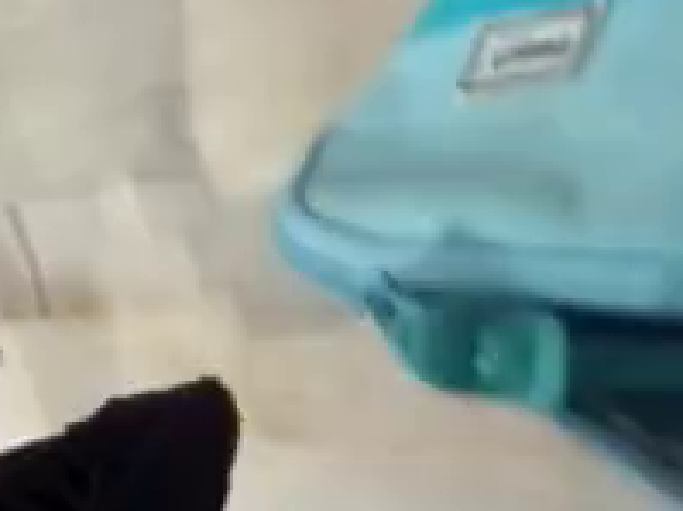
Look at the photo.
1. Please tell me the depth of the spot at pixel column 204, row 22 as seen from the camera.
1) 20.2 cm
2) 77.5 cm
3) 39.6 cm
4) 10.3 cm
3) 39.6 cm
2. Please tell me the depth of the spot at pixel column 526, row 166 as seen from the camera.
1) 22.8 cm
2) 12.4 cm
1) 22.8 cm
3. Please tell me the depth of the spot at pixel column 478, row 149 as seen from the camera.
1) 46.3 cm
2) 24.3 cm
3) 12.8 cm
2) 24.3 cm
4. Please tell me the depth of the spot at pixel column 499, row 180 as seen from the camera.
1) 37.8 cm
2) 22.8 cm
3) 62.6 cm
2) 22.8 cm
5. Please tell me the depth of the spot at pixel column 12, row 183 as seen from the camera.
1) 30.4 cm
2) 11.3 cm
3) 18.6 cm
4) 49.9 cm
4) 49.9 cm
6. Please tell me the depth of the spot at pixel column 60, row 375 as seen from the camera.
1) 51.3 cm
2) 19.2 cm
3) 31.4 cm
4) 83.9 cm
1) 51.3 cm
